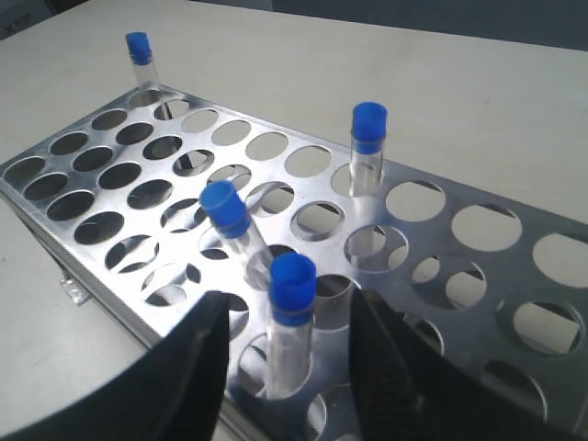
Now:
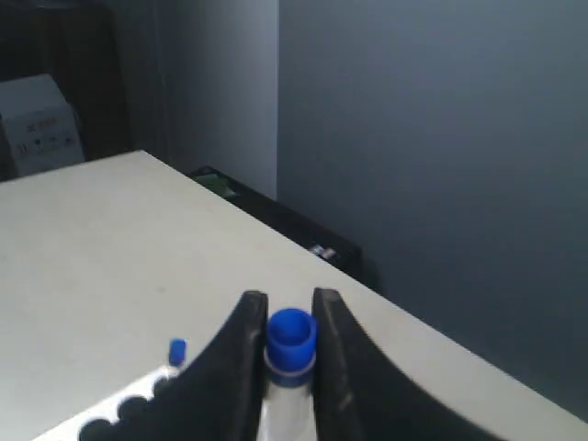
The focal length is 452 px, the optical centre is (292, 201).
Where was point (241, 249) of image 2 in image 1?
[233, 35]
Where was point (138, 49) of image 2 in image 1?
out of view
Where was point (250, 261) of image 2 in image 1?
[245, 41]
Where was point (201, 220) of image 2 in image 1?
[185, 24]
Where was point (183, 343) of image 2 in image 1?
[147, 38]
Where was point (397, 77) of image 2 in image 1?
out of view
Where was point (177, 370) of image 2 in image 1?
[155, 79]
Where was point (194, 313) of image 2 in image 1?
[193, 95]
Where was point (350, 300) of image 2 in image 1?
[364, 42]
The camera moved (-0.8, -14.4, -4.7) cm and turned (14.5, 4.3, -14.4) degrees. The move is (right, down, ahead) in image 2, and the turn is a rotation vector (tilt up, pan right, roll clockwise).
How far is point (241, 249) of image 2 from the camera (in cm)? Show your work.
Same point in image 1: (233, 35)
Lens distortion: small
Without the rotation = (233, 35) rotated by (-14.5, -4.3, 14.4) degrees = (230, 141)
Disparity in y = 141 - 249 = -108 px
Pixels from centre = 141 - 201 = -60 px
Depth = (focal length · move down - pixels from centre · move ahead) / disparity = (452 · (-14.4) - (-60) · (-4.7)) / (-108) = (-6508.8 - 282) / (-108) = -6790.8 / (-108) = 62.9 cm
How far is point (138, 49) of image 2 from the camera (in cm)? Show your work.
Same point in image 1: out of view, so can't triangulate
Estimated depth ≈ 158.3 cm
